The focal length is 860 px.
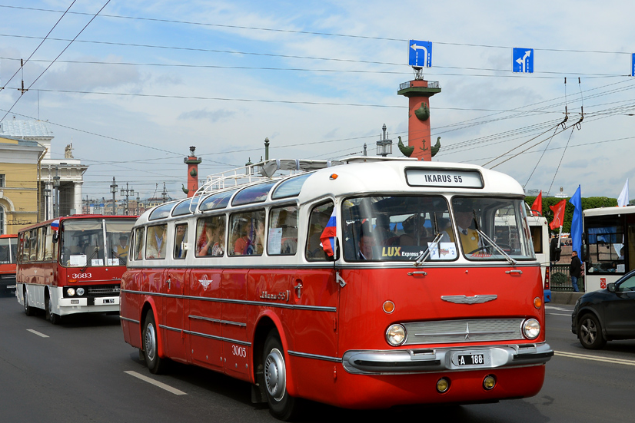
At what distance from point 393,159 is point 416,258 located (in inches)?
66.3

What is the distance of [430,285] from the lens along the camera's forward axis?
24.5 feet

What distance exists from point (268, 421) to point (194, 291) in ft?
9.41

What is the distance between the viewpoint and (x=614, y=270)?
64.1 feet

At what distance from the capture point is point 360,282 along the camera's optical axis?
739 centimetres

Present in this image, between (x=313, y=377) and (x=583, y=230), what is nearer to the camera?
(x=313, y=377)

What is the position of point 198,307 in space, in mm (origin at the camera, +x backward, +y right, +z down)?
(-11006, -1497, 1213)

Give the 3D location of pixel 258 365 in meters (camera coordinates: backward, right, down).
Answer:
(-9.31, -0.63, 1.65)

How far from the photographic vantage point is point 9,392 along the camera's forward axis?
11.1 metres

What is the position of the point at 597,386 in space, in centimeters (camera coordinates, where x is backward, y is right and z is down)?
(-1049, 344, 216)

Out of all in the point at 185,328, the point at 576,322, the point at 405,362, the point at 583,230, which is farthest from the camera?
the point at 583,230

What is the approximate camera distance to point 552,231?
103ft

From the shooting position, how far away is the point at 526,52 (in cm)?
2562

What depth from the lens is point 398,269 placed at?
24.3 feet

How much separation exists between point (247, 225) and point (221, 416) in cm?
211

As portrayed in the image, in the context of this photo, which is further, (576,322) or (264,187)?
(576,322)

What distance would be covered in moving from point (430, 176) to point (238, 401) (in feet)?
12.7

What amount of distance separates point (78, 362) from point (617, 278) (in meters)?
12.1

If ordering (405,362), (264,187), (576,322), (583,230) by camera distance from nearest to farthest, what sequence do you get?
(405,362) → (264,187) → (576,322) → (583,230)

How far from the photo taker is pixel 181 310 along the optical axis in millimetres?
11696

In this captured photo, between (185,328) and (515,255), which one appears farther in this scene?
(185,328)

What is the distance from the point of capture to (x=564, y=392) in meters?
10.0

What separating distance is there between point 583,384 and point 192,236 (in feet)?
17.7
